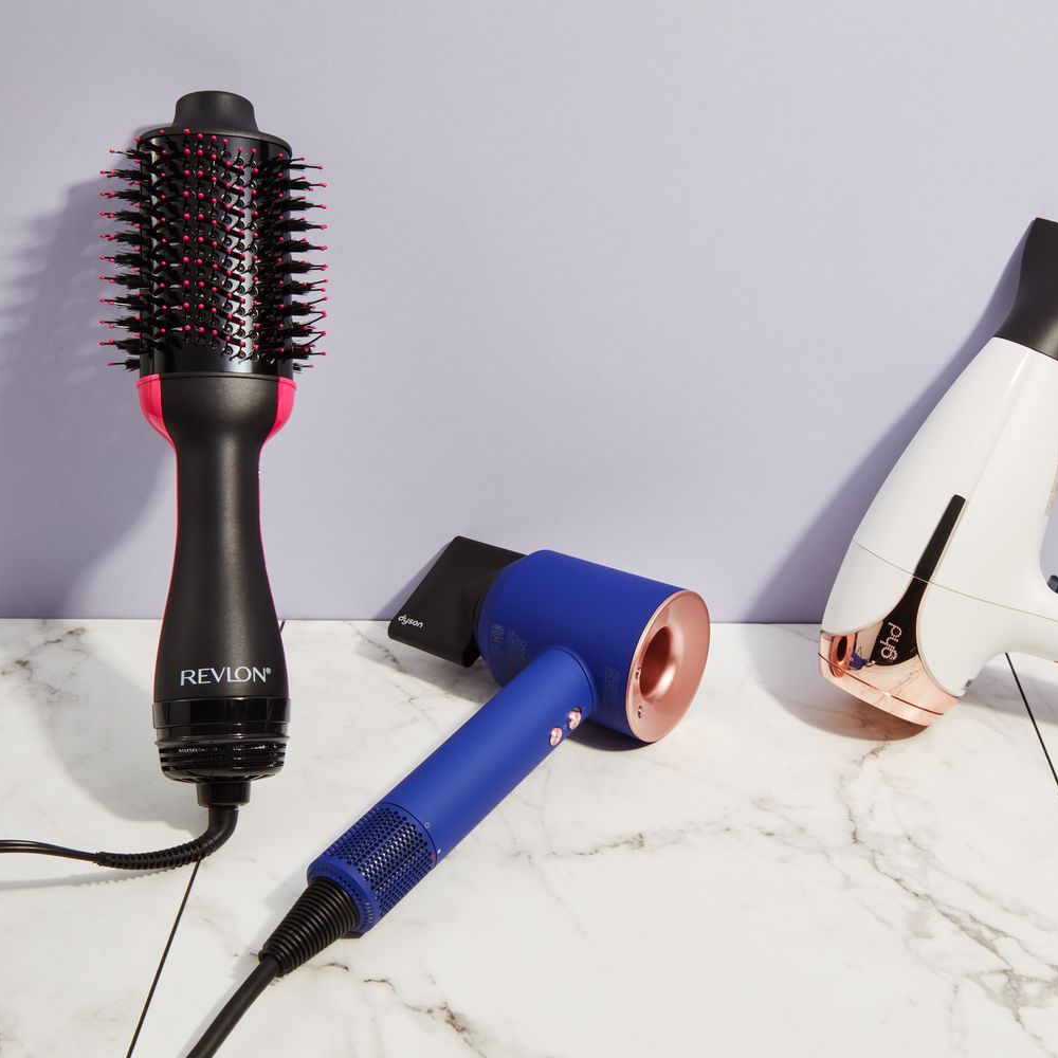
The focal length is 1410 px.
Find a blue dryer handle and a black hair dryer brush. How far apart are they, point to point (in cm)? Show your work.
Blue dryer handle: at (456, 787), depth ≈ 65.5 cm
Black hair dryer brush: at (218, 409), depth ≈ 64.2 cm
Gap in the image plane ≈ 20.5 cm
Depth gap = 65.5 − 64.2 = 1.3 cm
Distance = √(gap in the image plane² + depth gap²) = √(20.5² + 1.3²) = 20.5 cm
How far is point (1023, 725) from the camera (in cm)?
80.9
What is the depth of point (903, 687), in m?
0.765
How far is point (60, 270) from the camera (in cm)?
76.2
